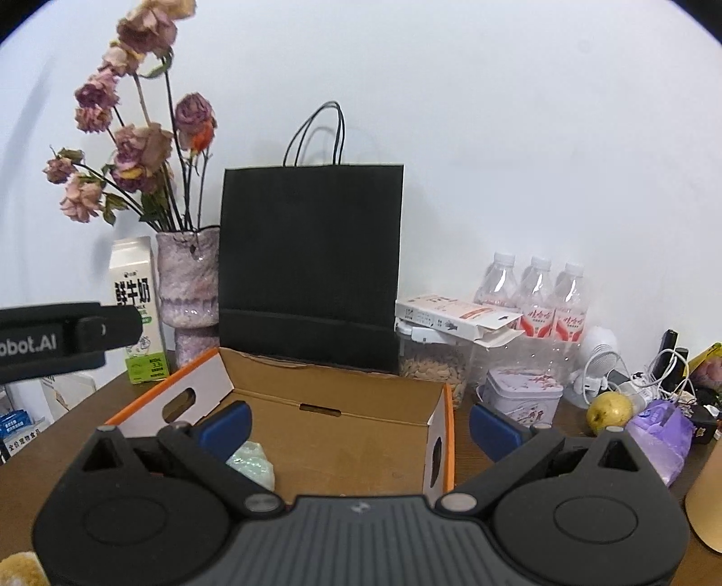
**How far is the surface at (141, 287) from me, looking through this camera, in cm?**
Roughly 43.0 cm

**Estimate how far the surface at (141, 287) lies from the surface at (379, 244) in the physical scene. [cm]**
Roughly 36.0 cm

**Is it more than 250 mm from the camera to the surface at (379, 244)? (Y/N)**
Y

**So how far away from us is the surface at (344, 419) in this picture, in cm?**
Roughly 43.2 cm

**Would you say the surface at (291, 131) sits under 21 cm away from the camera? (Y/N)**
N

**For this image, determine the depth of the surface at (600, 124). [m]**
Roughly 0.376 m

